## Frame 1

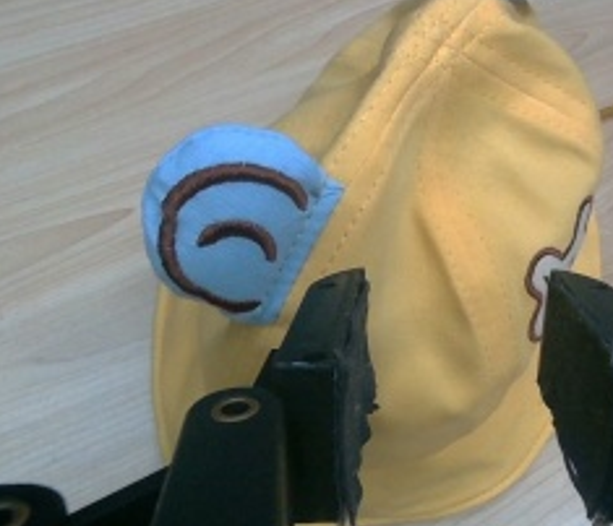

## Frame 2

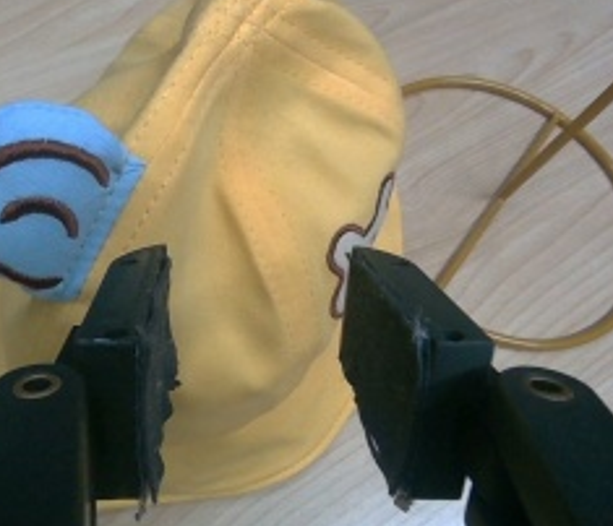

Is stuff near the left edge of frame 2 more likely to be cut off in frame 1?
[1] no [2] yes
1
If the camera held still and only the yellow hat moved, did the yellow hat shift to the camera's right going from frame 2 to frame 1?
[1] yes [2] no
1
